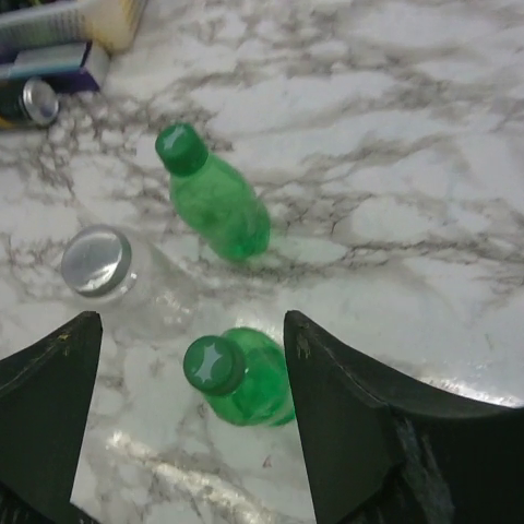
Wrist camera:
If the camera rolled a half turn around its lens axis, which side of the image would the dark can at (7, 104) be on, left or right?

right

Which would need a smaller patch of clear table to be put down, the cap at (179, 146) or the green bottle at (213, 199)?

the cap

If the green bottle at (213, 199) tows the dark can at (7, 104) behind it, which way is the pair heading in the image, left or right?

right

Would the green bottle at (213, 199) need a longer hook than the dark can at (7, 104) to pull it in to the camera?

no

